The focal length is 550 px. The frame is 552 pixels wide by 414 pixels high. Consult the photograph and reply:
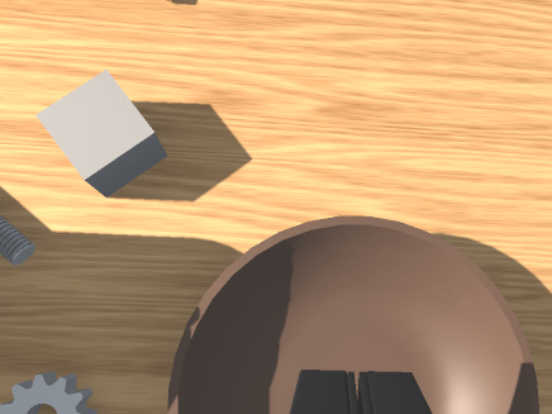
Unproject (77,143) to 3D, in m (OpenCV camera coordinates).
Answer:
(-0.064, -0.021, 0.186)

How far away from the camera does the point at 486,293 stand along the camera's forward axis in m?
0.181

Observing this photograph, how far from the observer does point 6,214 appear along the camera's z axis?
0.208m

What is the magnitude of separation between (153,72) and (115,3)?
3.3 centimetres

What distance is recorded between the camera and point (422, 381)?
0.197m

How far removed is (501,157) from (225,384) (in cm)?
13.9

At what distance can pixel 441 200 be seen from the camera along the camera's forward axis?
21.5 centimetres

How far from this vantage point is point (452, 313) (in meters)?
0.193

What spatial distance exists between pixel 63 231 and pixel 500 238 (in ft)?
0.545

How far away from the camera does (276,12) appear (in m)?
0.228

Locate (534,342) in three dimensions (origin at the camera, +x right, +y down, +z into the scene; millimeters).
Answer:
(100, 52, 205)

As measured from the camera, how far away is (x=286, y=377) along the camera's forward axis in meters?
0.196

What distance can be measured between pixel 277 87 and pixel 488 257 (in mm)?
106

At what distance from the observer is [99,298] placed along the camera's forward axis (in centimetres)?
20.3
